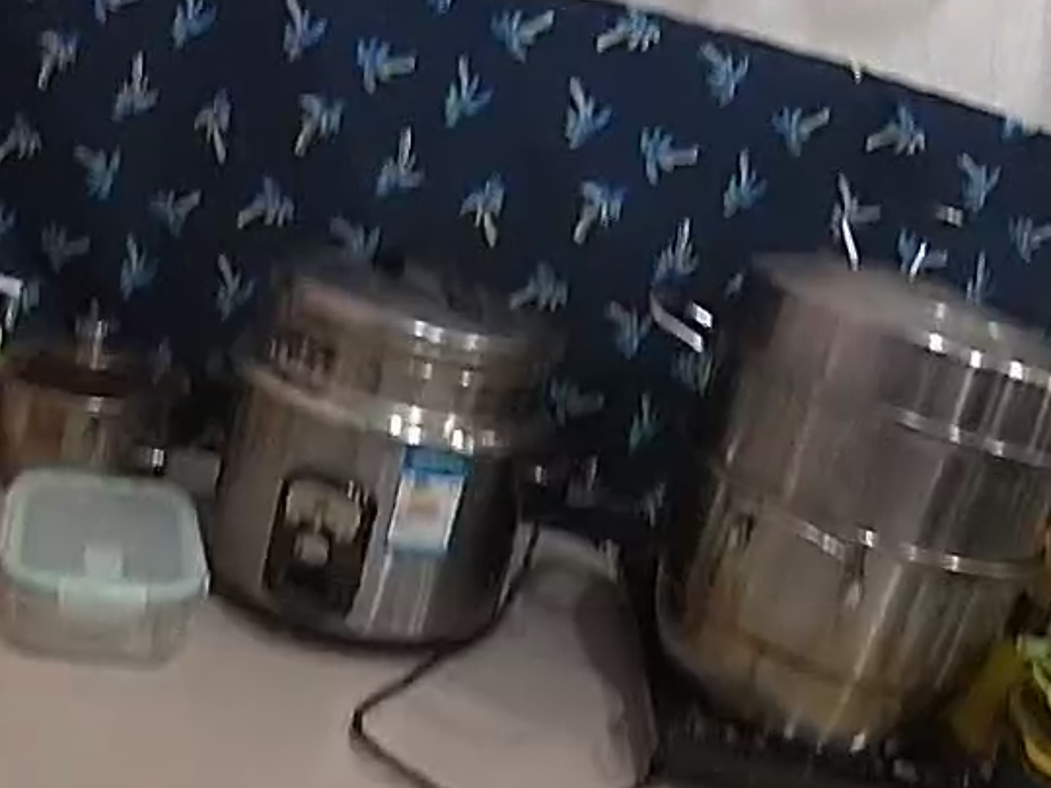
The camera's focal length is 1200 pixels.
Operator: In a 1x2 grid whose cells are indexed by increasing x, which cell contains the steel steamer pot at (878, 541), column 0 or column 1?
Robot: column 1
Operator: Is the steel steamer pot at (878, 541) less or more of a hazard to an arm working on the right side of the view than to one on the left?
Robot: more
